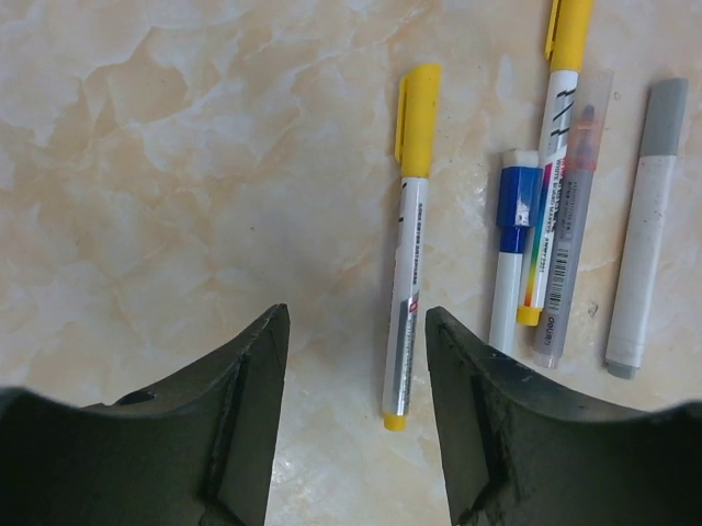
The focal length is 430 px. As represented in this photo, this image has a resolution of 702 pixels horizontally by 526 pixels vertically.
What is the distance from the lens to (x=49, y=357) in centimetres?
16.5

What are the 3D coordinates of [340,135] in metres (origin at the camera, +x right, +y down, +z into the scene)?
(-0.006, -0.050, 0.166)

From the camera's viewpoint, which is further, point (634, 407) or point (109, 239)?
point (634, 407)

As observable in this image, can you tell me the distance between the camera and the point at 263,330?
11.7 centimetres

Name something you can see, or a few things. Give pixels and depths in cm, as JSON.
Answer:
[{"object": "yellow cap", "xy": [417, 115], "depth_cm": 15.9}, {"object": "pen", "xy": [404, 307], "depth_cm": 16.5}]

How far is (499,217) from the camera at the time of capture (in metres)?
0.169

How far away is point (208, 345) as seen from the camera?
0.557 feet

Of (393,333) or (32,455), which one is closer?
(32,455)

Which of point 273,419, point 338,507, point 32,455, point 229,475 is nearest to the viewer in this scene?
point 32,455

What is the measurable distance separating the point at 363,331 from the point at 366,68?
0.103 metres

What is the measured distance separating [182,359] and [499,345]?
12.7 centimetres

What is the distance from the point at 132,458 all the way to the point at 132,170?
136mm

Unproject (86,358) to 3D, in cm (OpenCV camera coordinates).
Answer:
(-10.6, 3.7, 16.6)

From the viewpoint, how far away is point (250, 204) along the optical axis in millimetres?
166

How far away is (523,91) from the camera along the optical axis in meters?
0.171

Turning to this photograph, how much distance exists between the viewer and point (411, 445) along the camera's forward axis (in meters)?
0.181

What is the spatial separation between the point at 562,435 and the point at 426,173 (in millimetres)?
124

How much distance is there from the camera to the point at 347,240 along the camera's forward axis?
171 mm
